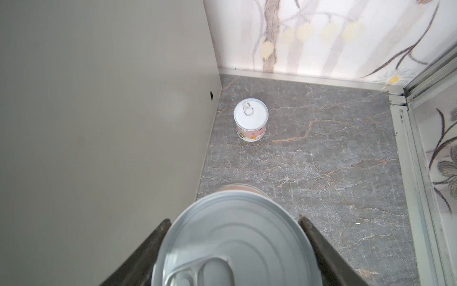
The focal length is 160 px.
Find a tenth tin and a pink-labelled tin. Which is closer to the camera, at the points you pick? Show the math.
Tenth tin: at (232, 242), depth ≈ 7.5 cm
Pink-labelled tin: at (250, 119), depth ≈ 35.1 cm
Comparison: 7.5 < 35.1
Closer to the camera: tenth tin
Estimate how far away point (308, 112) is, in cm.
41.1
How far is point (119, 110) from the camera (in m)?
0.136
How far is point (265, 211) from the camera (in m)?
0.079
